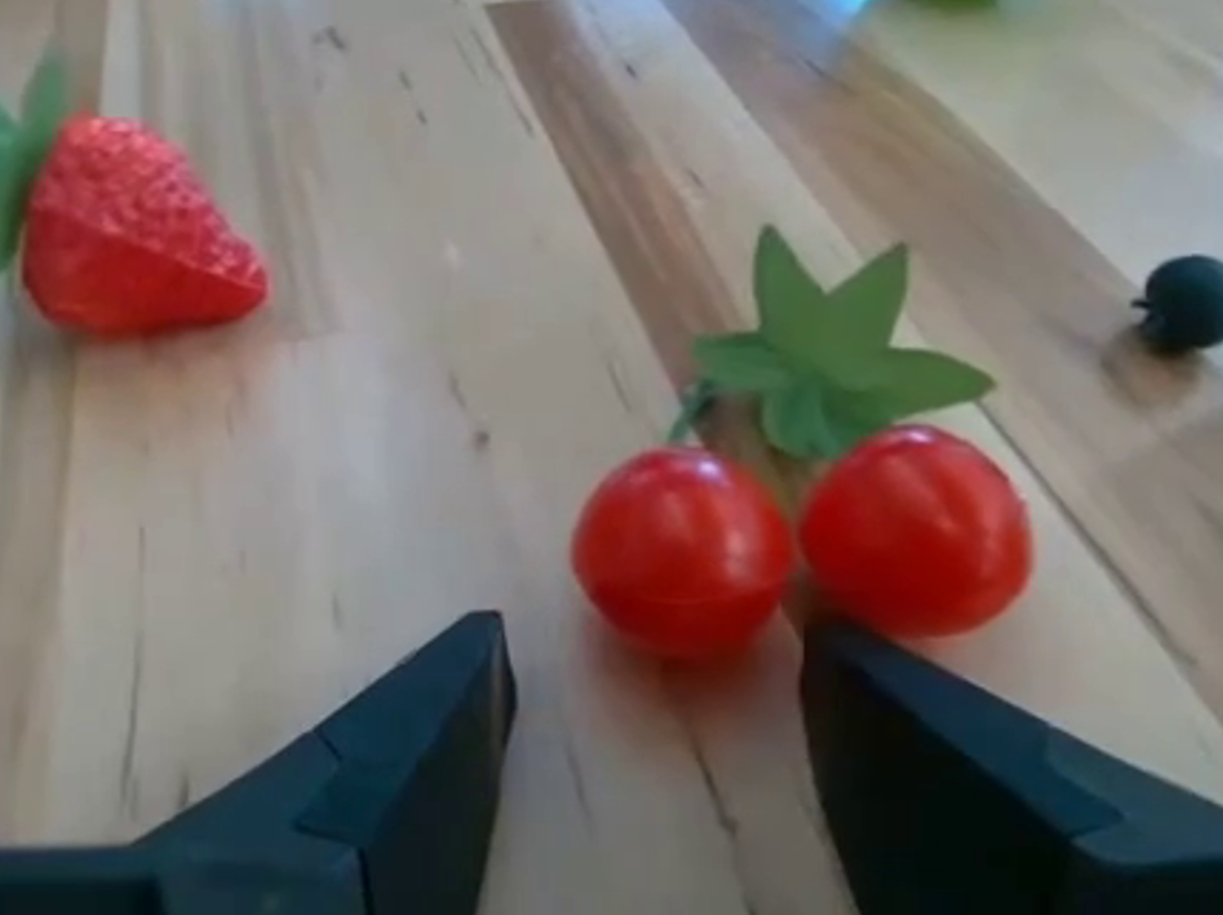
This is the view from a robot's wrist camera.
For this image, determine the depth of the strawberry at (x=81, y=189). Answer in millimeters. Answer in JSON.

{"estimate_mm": 145}

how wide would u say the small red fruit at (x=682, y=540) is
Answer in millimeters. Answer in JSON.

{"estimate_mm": 26}

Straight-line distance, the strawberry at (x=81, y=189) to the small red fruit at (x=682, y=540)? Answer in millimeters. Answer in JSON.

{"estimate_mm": 111}

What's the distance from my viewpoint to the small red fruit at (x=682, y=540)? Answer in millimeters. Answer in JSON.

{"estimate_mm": 108}

